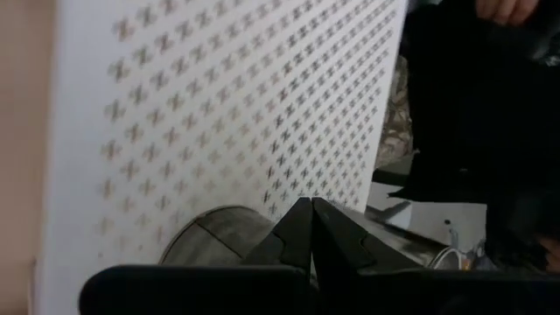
Between the point at [213, 223] and the point at [1, 84], the object deeper in the scene is the point at [1, 84].
Of the point at [150, 182] and the point at [240, 173], the one farther from the camera is the point at [240, 173].
For the point at [122, 245] versus the point at [254, 75], closer to the camera is the point at [122, 245].
The distance between the lens and the point at [192, 212] is 15.1 cm.
The point at [1, 84] and the point at [213, 223] are 19.4 cm apart.
